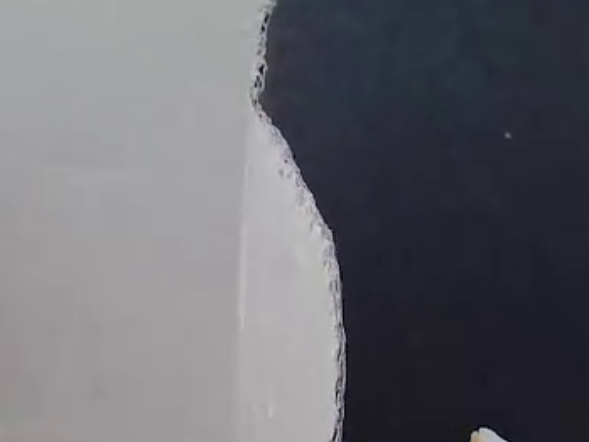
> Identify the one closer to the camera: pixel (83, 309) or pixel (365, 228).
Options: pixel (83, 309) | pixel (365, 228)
pixel (83, 309)
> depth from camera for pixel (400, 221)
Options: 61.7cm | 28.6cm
28.6cm
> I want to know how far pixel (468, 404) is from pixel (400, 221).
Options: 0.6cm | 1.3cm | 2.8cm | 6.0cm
6.0cm
